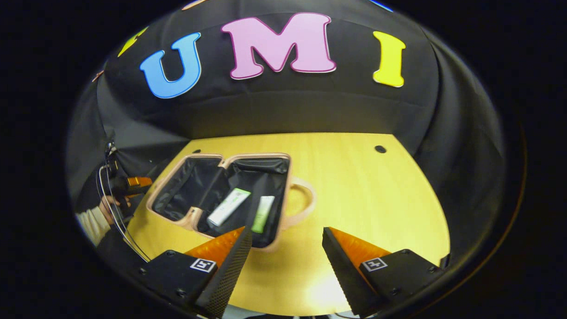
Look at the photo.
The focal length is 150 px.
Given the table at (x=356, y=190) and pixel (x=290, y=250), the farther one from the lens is the table at (x=356, y=190).
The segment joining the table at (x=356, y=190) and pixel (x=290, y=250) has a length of 270 millimetres.
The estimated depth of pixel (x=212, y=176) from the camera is 408 millimetres.
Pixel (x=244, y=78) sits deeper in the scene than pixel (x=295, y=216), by 133 millimetres.
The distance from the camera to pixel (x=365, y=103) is 498 millimetres.
